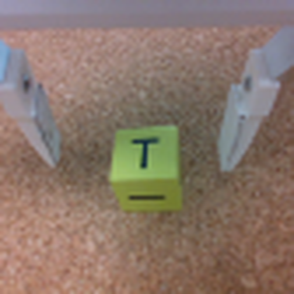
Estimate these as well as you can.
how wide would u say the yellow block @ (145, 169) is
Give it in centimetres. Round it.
Best guess: 3 centimetres.
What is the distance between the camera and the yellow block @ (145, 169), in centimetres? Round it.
I'd say 19 centimetres.
